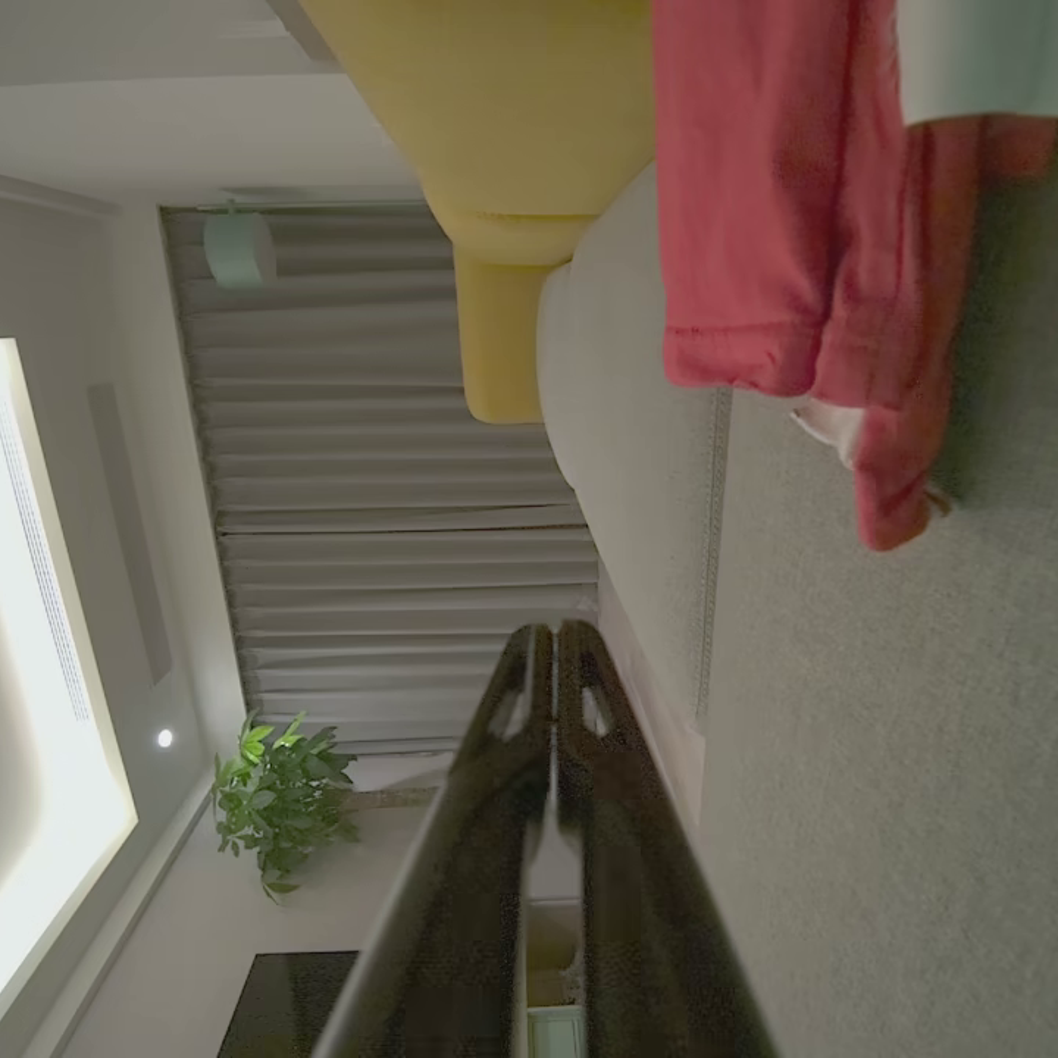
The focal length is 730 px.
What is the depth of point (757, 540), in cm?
32.4
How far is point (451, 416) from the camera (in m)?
3.728
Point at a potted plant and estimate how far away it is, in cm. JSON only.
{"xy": [282, 783], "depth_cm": 341.7}
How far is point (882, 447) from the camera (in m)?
0.161
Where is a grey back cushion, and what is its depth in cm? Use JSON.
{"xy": [635, 428], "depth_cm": 70.7}
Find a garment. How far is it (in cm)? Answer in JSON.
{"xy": [817, 196], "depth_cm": 14.9}
